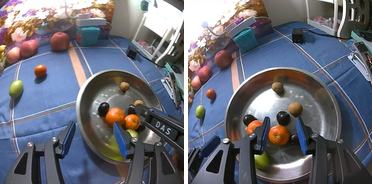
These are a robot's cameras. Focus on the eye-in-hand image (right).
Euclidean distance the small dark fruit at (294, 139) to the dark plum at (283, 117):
4.3 centimeters
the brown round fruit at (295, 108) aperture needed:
2.8 centimeters
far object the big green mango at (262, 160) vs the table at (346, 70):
The table
